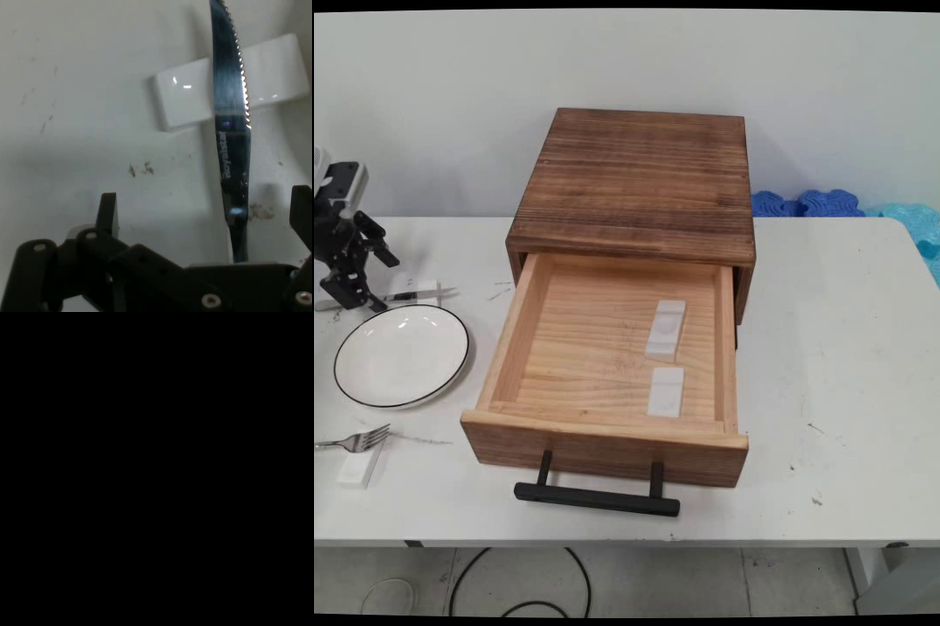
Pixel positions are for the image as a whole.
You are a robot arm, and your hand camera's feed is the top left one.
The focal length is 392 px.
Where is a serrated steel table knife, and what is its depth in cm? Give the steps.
Location: (229, 130)
Edge pixels: (215, 131), (250, 129)
Apparent size = sqrt((250 - 215)^2 + (131 - 129)^2) = 35 px
Actual size ≈ 1.7 cm
Distance = focal length * actual size / apparent size = 392 * 1.7 / 35 = 19.0 cm
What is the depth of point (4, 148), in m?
0.226
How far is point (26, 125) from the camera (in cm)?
22.5
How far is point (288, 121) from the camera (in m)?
0.210
